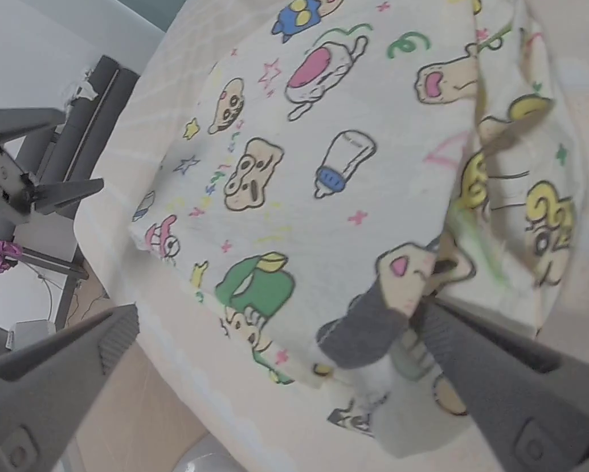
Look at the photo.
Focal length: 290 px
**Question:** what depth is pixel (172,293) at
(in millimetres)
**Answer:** 256mm

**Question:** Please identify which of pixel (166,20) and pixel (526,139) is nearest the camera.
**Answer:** Pixel (526,139)

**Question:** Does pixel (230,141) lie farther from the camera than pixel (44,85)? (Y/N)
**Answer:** N

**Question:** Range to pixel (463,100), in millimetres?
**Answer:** 98mm

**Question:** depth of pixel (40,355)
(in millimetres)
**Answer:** 52mm

